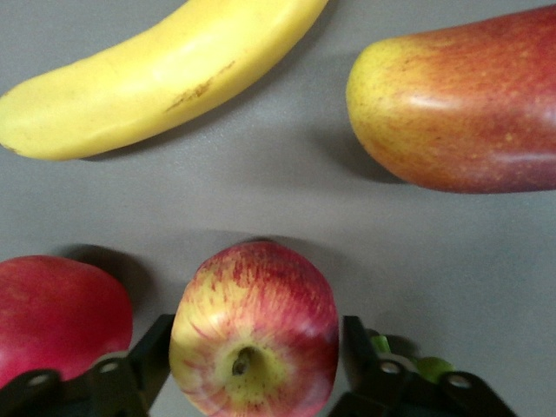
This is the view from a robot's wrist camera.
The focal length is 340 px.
How far into the scene is the point at x=474, y=102, counting from the camera in centimetres? Tell me briefly. The camera is 11 cm from the point at x=474, y=102.
Give a pixel on the elongated red-yellow fruit, and its distance along the optical axis in centimetres. It may not be in the frame, in which case answer "can't see it". x=461, y=105, 11 cm
Locate a yellow banana with one point. It may not be in the frame, in which case answer "can't see it". x=164, y=74
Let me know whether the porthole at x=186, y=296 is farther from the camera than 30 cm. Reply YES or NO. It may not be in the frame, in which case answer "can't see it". can't see it
I want to know how far the streaked red-and-yellow apple at x=254, y=329 is from the camera. Answer in centimetres. Tell me briefly. It may not be in the frame, in which case answer "can't see it". It's 12 cm away.
What distance separates the point at x=363, y=242 from the point at x=38, y=228 in centimetres? Tell me briefly. Around 18 cm, point to point.
At which pixel can you see a smooth pinkish-red fruit, and how far away, in centimetres? It may not be in the frame, in which case answer "can't see it". x=53, y=317, 13 cm
